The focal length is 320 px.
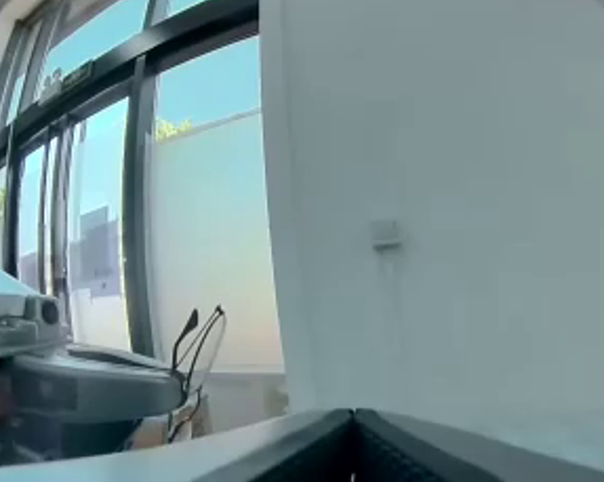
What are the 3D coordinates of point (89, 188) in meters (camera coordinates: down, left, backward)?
(-0.326, 1.315, -1.836)

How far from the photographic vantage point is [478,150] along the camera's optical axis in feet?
2.732

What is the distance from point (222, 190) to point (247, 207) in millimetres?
168

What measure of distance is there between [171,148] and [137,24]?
110.7 centimetres

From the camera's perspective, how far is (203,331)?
4.781 ft

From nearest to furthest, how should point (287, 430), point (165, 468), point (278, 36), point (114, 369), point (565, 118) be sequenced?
point (165, 468), point (287, 430), point (114, 369), point (565, 118), point (278, 36)

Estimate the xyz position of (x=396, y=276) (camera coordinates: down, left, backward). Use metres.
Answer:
(0.104, -0.273, -0.887)

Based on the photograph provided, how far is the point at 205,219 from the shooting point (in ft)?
4.949

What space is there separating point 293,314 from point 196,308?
0.704m

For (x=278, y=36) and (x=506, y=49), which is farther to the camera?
(x=278, y=36)

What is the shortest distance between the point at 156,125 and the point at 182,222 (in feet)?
2.036

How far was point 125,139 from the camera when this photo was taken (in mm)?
1700

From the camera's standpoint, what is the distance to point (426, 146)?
89.1 centimetres

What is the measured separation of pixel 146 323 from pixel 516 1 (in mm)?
2121

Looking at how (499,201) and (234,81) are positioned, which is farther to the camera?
(234,81)

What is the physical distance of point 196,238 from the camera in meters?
1.516

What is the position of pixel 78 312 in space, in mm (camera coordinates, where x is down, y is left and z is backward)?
(414, 1371, -1775)

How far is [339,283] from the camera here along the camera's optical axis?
945 millimetres

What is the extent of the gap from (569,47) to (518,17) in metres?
0.203

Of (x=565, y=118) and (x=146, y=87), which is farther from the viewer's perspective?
(x=146, y=87)

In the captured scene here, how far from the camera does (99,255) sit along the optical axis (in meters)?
1.729

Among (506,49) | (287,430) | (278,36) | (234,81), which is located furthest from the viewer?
(234,81)

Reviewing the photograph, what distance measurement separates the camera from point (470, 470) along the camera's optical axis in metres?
0.054
